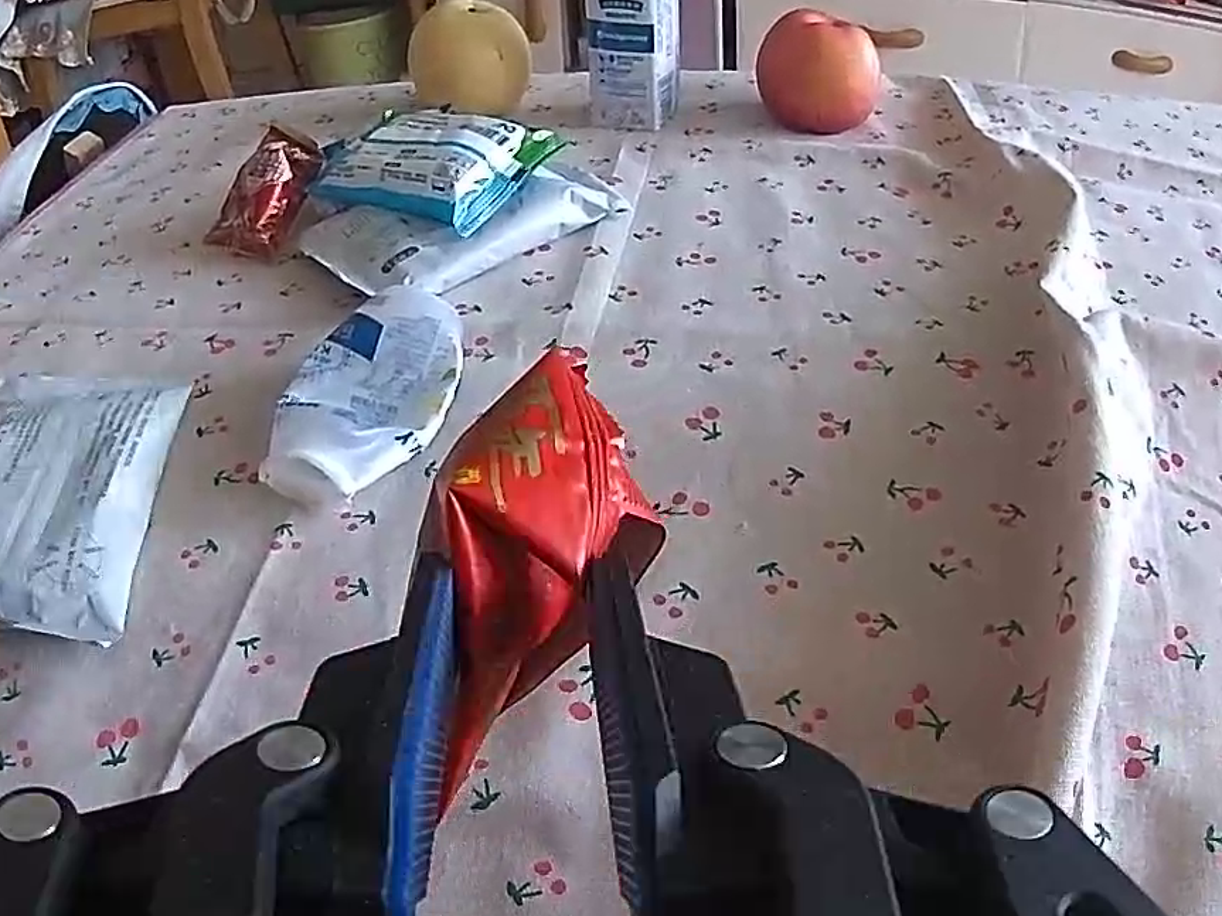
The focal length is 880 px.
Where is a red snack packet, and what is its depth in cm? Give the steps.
Pixel: (264, 201)
Opposite edges: (239, 254), (298, 136)
Span in pixels = sqrt((298 - 239)^2 + (254 - 136)^2) = 132 px
Physical span: about 6.7 cm
Distance = focal length * physical span / span in pixels = 880 * 6.7 / 132 = 44.7 cm
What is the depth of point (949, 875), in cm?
6.0
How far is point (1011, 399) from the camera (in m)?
0.290
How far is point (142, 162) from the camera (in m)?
0.569
